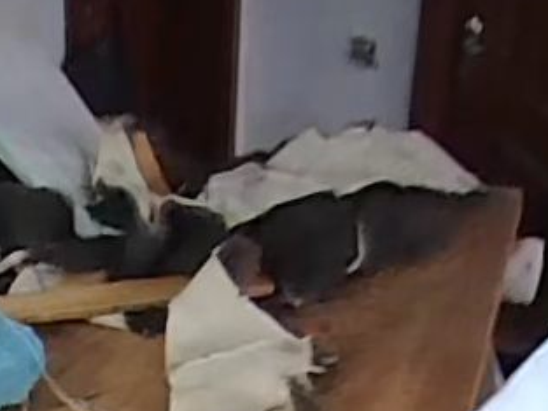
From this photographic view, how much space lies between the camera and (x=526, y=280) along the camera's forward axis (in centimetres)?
131.4

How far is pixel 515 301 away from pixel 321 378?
51.4 centimetres

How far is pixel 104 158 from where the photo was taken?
113.4cm

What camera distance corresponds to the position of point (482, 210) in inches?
54.29

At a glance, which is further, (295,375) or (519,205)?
(519,205)

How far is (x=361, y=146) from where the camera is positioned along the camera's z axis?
133.8cm

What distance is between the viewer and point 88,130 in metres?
1.123

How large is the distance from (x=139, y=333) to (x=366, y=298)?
0.267 meters

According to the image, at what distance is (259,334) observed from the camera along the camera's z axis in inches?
35.04

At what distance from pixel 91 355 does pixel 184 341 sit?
10.3 centimetres

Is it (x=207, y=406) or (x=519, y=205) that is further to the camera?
(x=519, y=205)

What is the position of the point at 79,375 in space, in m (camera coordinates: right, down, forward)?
(-0.176, 0.154, 0.868)

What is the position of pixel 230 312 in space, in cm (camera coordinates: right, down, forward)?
(-4.1, 10.1, 91.6)

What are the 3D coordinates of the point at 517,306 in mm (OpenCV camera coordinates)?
(310, 132, 1283)

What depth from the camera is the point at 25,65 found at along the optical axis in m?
1.144

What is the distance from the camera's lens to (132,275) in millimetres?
1030

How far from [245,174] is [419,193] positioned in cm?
24.9

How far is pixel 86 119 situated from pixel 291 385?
48.1 centimetres

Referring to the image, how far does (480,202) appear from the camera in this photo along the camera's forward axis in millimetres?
1399

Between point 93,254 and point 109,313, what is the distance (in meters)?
0.110
